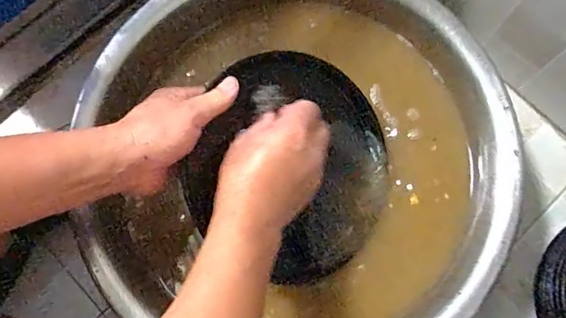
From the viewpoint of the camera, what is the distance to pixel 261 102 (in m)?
0.479

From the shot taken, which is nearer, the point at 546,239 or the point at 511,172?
the point at 511,172

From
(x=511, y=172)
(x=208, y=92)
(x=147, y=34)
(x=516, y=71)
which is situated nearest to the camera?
(x=208, y=92)

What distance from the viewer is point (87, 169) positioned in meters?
0.377

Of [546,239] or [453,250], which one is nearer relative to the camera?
[453,250]

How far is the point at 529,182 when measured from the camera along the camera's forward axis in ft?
2.090

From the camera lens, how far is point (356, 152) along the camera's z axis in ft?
1.765

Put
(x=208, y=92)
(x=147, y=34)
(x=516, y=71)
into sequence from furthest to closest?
(x=516, y=71) → (x=147, y=34) → (x=208, y=92)

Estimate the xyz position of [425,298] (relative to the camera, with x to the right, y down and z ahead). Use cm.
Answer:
(14.9, 14.6, 50.2)

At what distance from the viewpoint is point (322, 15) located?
58.5 centimetres

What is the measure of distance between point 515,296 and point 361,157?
28.0 centimetres

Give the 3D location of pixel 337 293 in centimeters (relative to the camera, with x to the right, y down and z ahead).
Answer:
(5.9, 14.5, 51.8)

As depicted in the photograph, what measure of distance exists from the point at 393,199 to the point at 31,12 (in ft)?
1.756

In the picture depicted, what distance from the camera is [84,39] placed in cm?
68.1

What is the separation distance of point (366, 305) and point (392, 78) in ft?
0.867

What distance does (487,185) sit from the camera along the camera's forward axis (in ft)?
1.670

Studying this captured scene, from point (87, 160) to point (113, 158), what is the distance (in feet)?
0.064

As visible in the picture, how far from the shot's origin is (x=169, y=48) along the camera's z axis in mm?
569

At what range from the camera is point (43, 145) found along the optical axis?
359 millimetres

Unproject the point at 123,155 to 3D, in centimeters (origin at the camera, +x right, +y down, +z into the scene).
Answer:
(-13.0, -0.3, 39.1)

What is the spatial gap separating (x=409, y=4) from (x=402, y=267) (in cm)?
29.2

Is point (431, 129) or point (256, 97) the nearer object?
point (256, 97)

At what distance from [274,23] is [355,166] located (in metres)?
0.206
